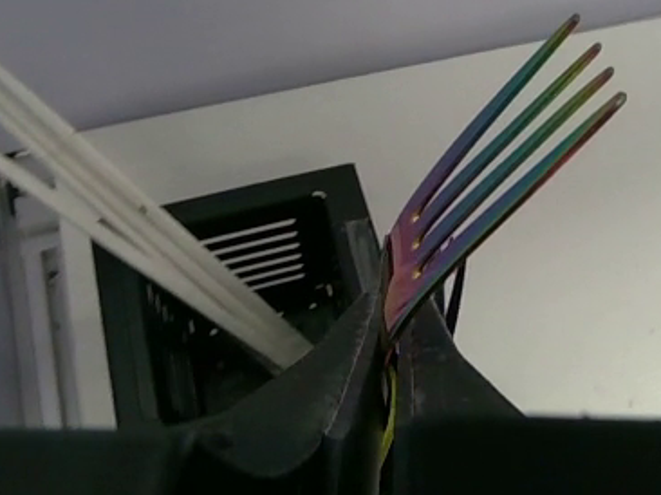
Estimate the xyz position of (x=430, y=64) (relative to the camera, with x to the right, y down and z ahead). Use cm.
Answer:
(6.8, -12.3, 46.8)

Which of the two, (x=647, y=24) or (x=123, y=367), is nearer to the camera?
(x=123, y=367)

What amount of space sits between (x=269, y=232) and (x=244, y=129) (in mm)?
165

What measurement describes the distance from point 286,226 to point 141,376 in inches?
3.34

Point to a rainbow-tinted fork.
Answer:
(506,140)

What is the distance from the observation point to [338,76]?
473 millimetres

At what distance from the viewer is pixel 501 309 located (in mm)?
399

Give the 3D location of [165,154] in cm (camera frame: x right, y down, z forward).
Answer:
(-10.0, -5.7, 44.6)

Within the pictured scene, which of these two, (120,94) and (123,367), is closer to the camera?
(123,367)

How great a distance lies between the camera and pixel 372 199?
430mm

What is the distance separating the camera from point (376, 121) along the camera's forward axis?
0.451 metres

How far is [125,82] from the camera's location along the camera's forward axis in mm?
432

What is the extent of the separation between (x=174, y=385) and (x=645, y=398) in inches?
10.01

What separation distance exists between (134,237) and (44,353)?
19.3 centimetres

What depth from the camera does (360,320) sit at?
0.125m

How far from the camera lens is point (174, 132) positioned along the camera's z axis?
45.2 cm

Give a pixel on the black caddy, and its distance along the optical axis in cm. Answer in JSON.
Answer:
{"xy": [235, 221], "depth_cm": 29.0}

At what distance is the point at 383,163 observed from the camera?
0.440 m
